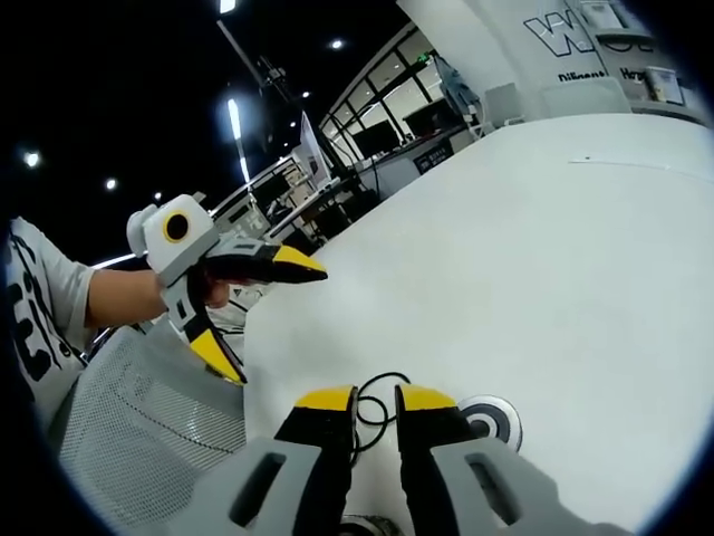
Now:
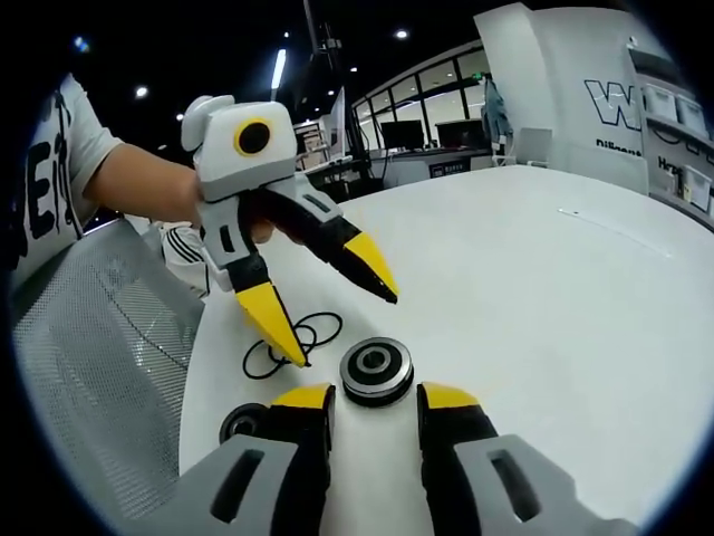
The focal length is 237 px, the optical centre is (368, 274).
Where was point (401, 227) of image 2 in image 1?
[423, 238]
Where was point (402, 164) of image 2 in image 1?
[387, 168]
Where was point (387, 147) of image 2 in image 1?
[366, 157]
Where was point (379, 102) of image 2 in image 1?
[342, 116]
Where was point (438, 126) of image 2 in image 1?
[406, 119]
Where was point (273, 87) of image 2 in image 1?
[237, 137]
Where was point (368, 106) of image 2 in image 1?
[333, 124]
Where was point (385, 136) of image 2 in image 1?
[360, 147]
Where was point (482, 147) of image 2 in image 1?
[456, 124]
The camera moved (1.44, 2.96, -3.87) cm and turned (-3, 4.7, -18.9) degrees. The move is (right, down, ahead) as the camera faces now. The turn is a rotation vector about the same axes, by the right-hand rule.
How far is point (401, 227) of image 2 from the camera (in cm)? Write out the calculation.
Match in image 1: (423, 238)
Lens distortion: small
Without the rotation = (423, 238) rotated by (3, -4.7, 18.9) degrees = (414, 243)
Parallax in y = 243 - 227 = 16 px
Pixels from centre = 243 - 274 = -31 px
Depth = (focal length · move down - pixels from centre · move ahead) / parallax = (237 · 2.96 - (-31) · (-3.87)) / 16 = (701.52 - 119.97) / 16 = 581.55 / 16 = 36.3 cm
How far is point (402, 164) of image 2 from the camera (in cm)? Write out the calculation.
Match in image 1: (387, 168)
Lens distortion: too large to triangulate
Depth by eye ≈ 209.2 cm
